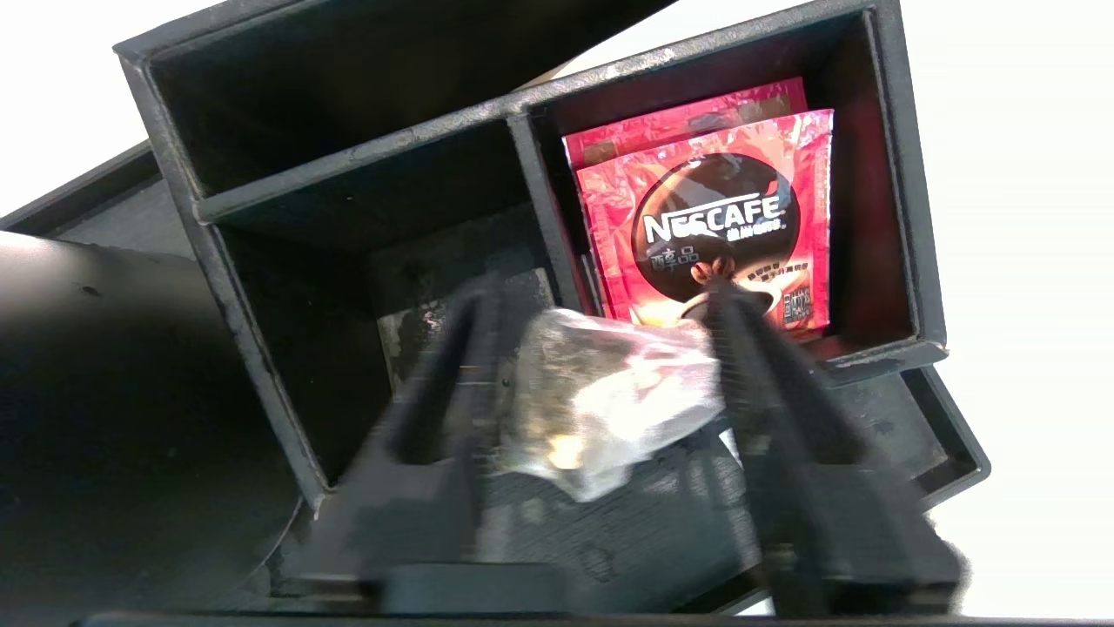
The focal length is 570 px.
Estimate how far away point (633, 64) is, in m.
0.123
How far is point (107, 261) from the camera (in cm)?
16.3
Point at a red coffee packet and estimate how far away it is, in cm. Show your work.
Location: (706, 205)
Opposite edges: (587, 217), (828, 221)
Span in the image = √((828 - 587)² + (221 - 217)²) = 241 px
Actual span ≈ 6.5 cm
Distance = focal length × actual span / span in the image = 570 × 6.5 / 241 = 15.4 cm
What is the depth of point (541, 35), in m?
0.151
